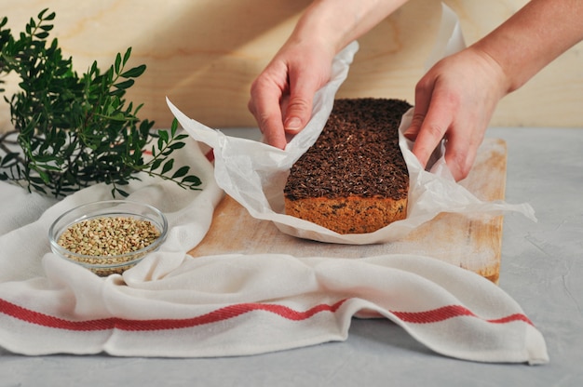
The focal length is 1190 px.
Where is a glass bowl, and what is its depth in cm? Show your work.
Position in the image: (108, 234)
Edge pixels: (50, 241), (167, 228)
Apparent size = sqrt((167 - 50)**2 + (241 - 228)**2) = 118 px
Real size ~ 9.0 cm
Depth = focal length * real size / apparent size = 1190 * 9.0 / 118 = 90.8 cm
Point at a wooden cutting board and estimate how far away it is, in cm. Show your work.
Position in the image: (424, 239)
Edge pixels: (189, 253), (502, 217)
Apparent size = sqrt((502 - 189)**2 + (253 - 217)**2) = 315 px
Real size ~ 24.8 cm
Depth = focal length * real size / apparent size = 1190 * 24.8 / 315 = 93.7 cm
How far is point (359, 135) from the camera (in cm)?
101.9
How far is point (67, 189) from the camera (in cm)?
101.3
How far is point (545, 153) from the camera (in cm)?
111.9
